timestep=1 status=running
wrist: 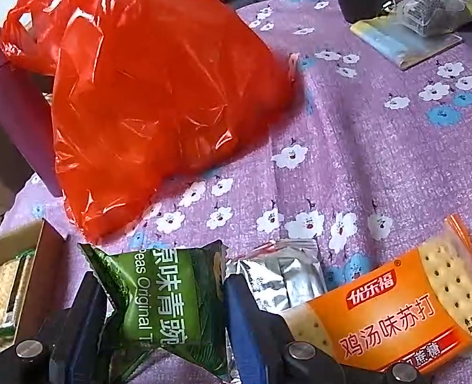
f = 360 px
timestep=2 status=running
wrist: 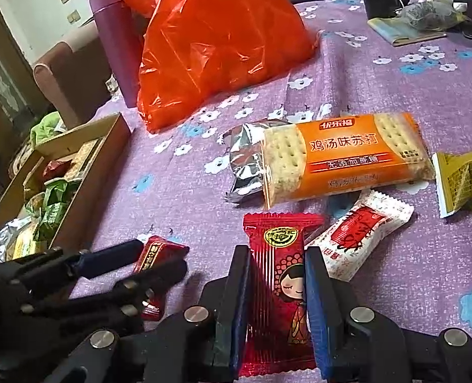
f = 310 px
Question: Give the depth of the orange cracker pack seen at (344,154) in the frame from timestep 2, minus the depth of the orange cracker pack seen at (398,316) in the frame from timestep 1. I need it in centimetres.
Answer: 5.1

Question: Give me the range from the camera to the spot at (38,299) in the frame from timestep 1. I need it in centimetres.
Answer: 27.0

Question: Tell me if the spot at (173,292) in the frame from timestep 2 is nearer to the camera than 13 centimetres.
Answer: No.

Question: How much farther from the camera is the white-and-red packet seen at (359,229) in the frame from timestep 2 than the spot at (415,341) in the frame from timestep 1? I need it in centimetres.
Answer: 3.1

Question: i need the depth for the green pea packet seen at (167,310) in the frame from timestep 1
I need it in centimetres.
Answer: 10.0

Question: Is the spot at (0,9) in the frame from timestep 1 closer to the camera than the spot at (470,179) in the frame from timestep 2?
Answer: No.

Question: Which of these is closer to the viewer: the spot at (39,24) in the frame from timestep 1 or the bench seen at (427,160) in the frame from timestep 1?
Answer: bench seen at (427,160) in the frame from timestep 1

